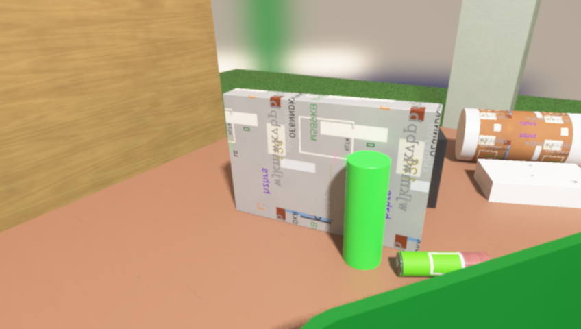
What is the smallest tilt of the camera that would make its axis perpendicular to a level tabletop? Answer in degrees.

65 degrees

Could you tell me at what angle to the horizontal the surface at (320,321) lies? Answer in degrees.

0 degrees

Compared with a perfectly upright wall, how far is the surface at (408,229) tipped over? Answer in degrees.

0 degrees

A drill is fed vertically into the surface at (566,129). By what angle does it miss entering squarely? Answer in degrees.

47 degrees

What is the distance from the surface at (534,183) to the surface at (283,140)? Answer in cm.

25.6 cm

